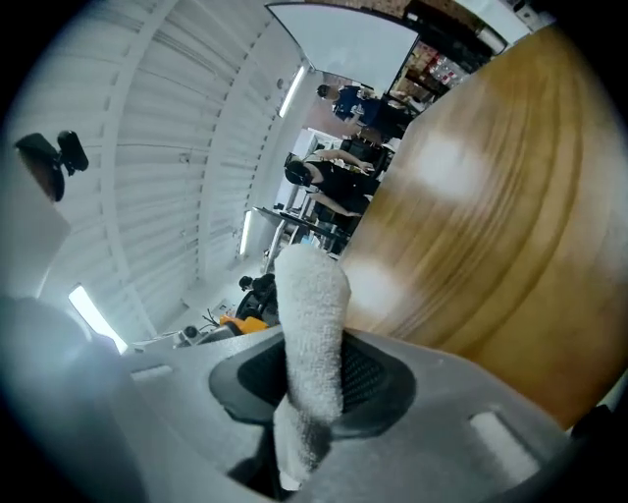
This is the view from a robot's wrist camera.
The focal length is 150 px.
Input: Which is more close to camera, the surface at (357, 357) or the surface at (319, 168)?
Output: the surface at (357, 357)
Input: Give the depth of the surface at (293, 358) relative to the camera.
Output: 7.1 centimeters
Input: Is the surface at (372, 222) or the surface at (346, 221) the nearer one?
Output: the surface at (372, 222)
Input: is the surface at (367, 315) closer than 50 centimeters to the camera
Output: yes
